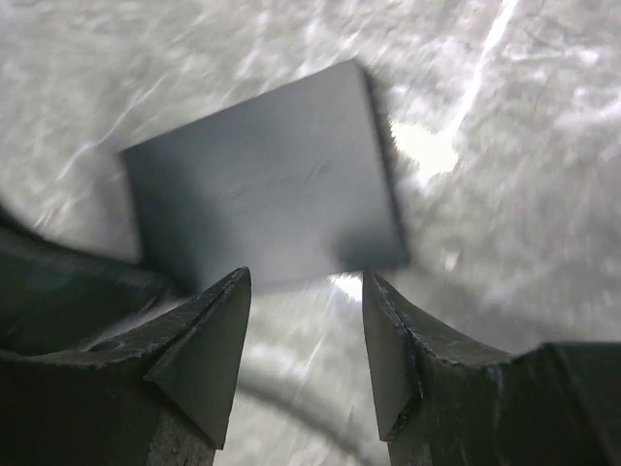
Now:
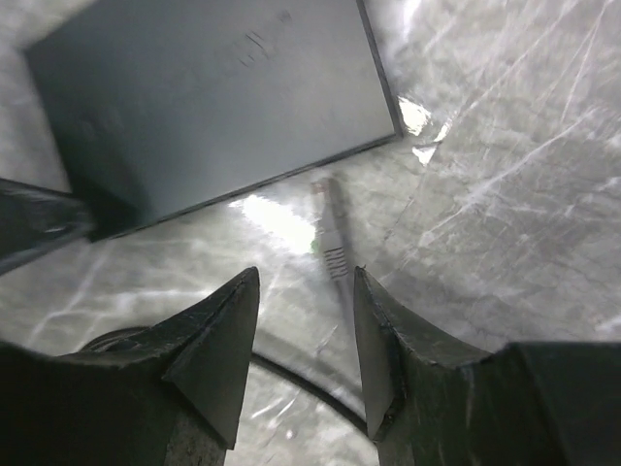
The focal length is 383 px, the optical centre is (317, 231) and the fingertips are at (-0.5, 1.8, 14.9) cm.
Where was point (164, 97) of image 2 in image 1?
[224, 207]
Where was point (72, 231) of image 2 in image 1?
[157, 303]
